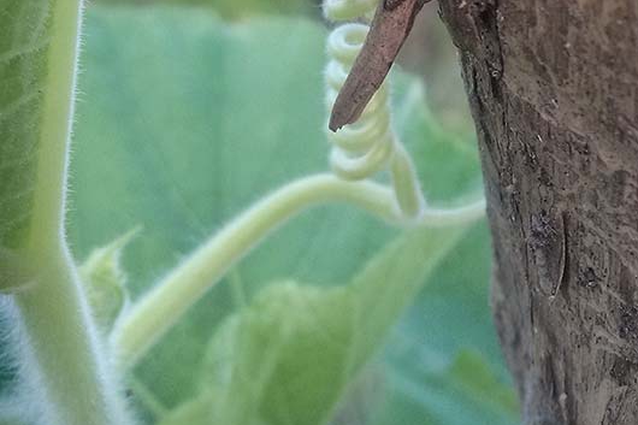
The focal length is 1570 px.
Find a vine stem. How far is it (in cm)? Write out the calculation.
Location: (246, 238)
Opposite edges: (112, 332), (480, 202)
Apparent size = √((480 - 112)² + (332 - 202)²) = 390 px
Physical size ≈ 7.1 cm
Depth = focal length · physical size / apparent size = 1570 · 7.1 / 390 = 28.6 cm
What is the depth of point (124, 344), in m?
0.278
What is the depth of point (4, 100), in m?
0.214
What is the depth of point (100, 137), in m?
0.385
